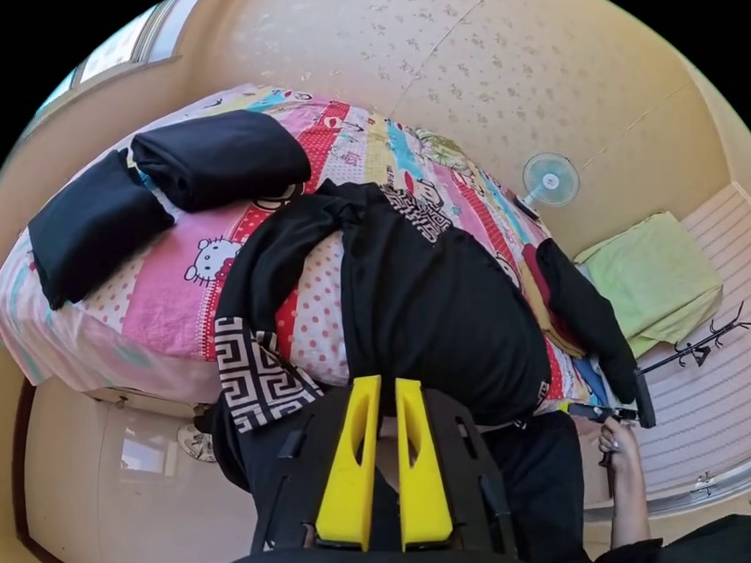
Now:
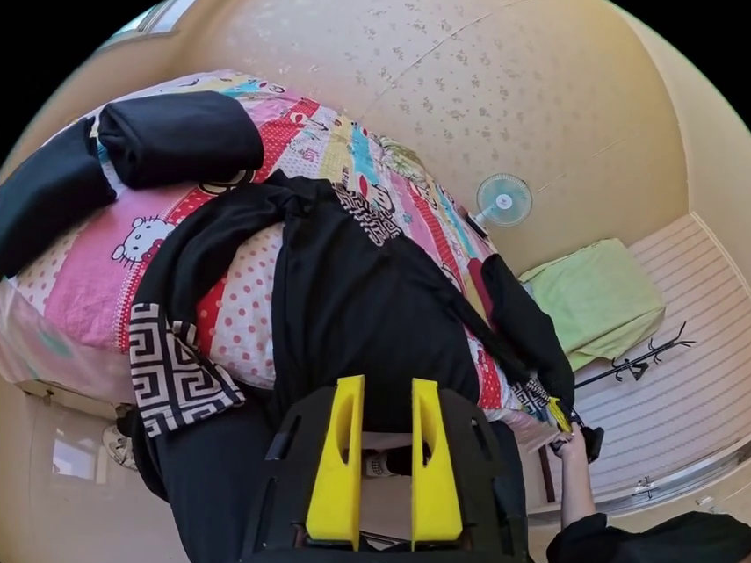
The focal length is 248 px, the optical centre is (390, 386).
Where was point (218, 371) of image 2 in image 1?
[298, 373]
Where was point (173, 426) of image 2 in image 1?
[263, 421]
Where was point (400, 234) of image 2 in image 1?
[450, 226]
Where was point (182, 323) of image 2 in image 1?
[264, 333]
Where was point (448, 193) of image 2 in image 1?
[493, 178]
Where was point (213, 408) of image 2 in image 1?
[299, 405]
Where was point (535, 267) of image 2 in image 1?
[590, 247]
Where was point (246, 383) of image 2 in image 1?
[323, 382]
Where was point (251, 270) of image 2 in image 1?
[319, 279]
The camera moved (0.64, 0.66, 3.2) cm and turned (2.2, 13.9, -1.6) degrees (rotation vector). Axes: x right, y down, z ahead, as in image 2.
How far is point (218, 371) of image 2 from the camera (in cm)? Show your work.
Match in image 1: (298, 373)
Lens distortion: too large to triangulate
Estimated depth ≈ 26.4 cm
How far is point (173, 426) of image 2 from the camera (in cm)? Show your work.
Match in image 1: (263, 421)
Lens distortion: too large to triangulate
Estimated depth ≈ 20.5 cm
